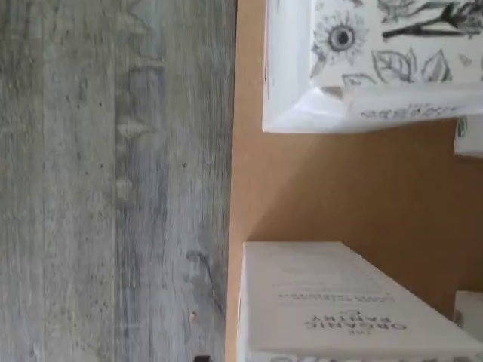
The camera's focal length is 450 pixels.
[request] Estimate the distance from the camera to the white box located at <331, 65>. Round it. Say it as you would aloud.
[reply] Twelve centimetres.
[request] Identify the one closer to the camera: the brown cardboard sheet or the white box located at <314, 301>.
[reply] The white box.
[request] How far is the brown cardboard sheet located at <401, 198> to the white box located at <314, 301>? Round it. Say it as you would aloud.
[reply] Sixteen centimetres.
